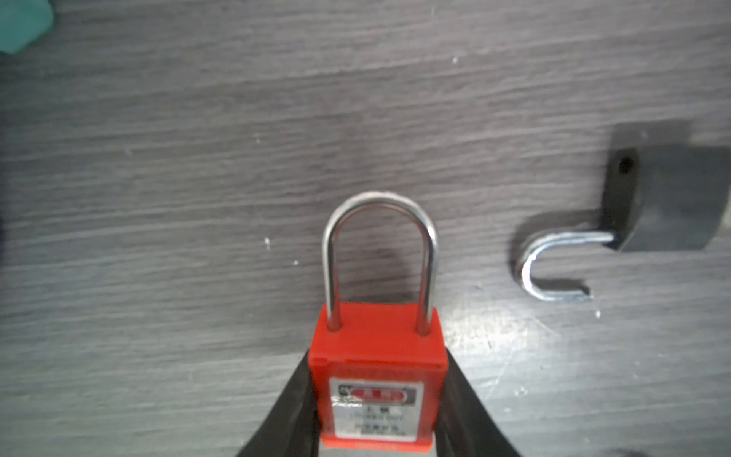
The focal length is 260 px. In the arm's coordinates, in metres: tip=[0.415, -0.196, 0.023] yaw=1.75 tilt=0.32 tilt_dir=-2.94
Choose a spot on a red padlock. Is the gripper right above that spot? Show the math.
Red padlock: pixel (378, 356)
Spot straight below the gripper: (373, 366)
Error right in the picture ≈ 0.001 m
Error up in the picture ≈ 0.019 m
Picture right, in the arm's axes = (cos(yaw), sin(yaw)) = (cos(1.75), sin(1.75)) = (-0.178, 0.984)
Picture up, in the arm's axes = (-sin(yaw), cos(yaw)) = (-0.984, -0.178)
Move = error right × picture right + error up × picture up = 0.001 × (-0.178, 0.984) + 0.019 × (-0.984, -0.178) = (-0.019, -0.002) m
New position = tip + move = (0.415, -0.196) + (-0.019, -0.002) = (0.396, -0.198) m
Distance to move = √((-0.019)² + (-0.002)²) = 0.019 m
Lined up (within 0.02 m)? 0.019 < 0.02, so yes
